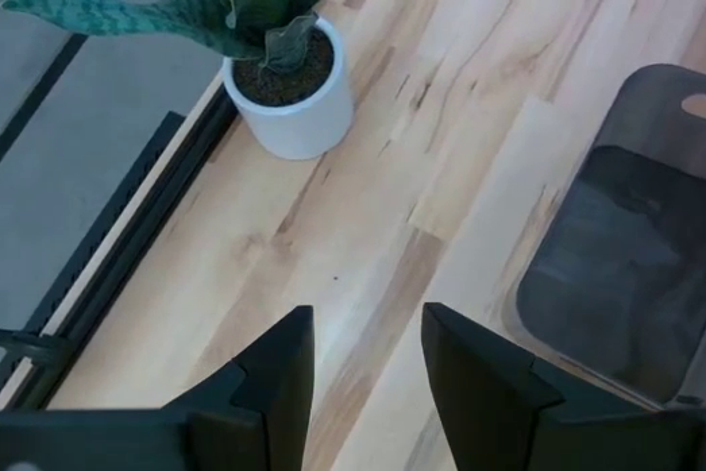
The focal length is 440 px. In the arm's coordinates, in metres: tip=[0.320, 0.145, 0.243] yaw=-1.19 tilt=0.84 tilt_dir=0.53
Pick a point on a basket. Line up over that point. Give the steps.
Basket: pixel (647, 257)
Where the gripper would land: (394, 421)
Error right in the picture ≈ 0.194 m
Error up in the picture ≈ 0.108 m
Picture right, in the arm's axes = (cos(yaw), sin(yaw)) = (cos(-1.19), sin(-1.19)) = (0.372, -0.928)
Picture up, in the arm's axes = (-sin(yaw), cos(yaw)) = (0.928, 0.372)
Move = error right * picture right + error up * picture up = 0.194 * (0.372, -0.928) + 0.108 * (0.928, 0.372) = (0.172, -0.140) m
Target = tip + move = (0.320, 0.145) + (0.172, -0.140) = (0.492, 0.005) m
Distance to move = sqrt(0.172^2 + (-0.140)^2) = 0.222 m
Lined up to begin with (within 0.02 m)? 0.222 >= 0.02, so no
